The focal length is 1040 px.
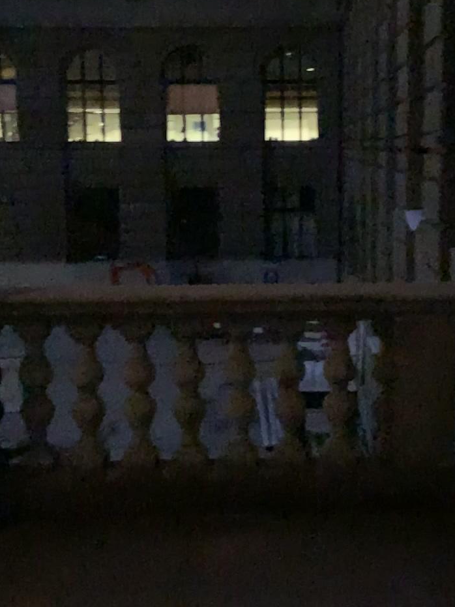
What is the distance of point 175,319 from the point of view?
4.66 m

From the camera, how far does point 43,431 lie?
471cm

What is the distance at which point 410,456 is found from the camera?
4.57 metres

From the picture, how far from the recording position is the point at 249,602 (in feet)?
12.3

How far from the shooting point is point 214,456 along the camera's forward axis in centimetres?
473

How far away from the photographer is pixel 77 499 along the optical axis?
4.74 meters

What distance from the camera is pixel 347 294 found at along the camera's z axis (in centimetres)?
454

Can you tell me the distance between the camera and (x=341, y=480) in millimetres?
4643

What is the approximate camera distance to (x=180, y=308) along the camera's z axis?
15.2ft
